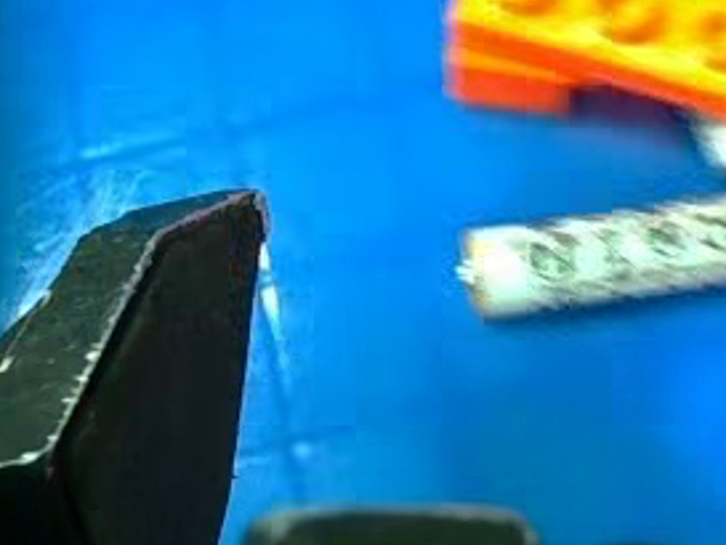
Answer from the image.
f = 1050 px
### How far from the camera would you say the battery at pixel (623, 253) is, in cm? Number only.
14.4

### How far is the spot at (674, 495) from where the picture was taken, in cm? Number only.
14.6

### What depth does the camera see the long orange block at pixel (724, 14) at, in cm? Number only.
13.7

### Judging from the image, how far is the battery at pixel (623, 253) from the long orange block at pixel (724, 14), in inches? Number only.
1.4

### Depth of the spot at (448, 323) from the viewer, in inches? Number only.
6.1

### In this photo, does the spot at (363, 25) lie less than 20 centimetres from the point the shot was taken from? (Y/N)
Y.

